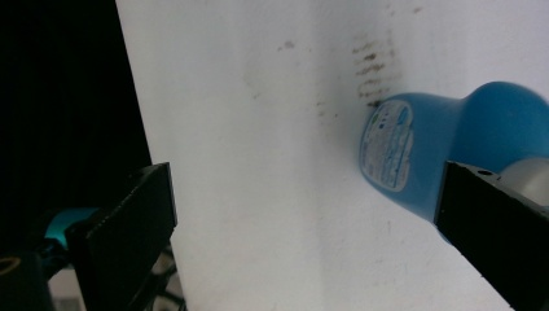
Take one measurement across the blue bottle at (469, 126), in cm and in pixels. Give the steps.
Actual span ≈ 12.5 cm
Edges: (370, 182), (532, 92)
Span in pixels = √((532 − 370)² + (182 − 92)²) = 185 px
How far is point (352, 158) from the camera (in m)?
0.287
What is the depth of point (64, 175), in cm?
32.2
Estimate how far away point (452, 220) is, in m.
0.088
